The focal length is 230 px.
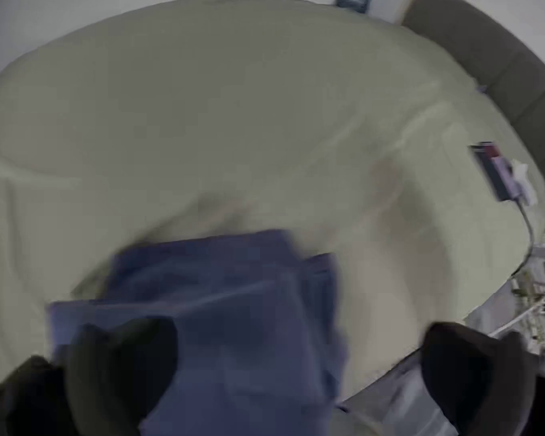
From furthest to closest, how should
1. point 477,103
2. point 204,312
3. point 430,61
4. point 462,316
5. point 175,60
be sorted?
1. point 430,61
2. point 477,103
3. point 175,60
4. point 462,316
5. point 204,312

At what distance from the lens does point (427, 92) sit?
1.306ft

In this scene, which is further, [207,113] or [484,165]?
[484,165]

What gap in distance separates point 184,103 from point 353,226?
256 mm

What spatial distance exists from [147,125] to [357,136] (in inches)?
10.74

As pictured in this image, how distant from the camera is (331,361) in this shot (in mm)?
169

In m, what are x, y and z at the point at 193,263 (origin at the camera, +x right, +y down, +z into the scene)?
(-0.066, 0.037, 0.181)

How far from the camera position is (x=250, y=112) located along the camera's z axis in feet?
0.882

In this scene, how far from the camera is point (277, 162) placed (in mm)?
242

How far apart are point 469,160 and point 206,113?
18.82 inches

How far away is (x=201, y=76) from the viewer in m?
0.290

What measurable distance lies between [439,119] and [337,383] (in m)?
0.498

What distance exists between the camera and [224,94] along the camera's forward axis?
10.93 inches

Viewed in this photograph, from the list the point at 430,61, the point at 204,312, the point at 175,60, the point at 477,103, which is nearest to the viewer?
the point at 204,312

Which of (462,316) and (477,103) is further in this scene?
(477,103)

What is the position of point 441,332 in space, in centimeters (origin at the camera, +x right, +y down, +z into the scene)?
(6.5, 4.6, 6.5)

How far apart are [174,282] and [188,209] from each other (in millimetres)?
69

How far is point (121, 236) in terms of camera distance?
182 mm

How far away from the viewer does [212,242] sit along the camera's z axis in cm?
19.4

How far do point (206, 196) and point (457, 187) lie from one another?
1.224ft

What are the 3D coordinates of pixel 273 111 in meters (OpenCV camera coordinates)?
(-0.001, -0.138, 0.277)

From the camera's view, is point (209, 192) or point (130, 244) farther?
point (209, 192)

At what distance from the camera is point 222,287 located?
0.175m
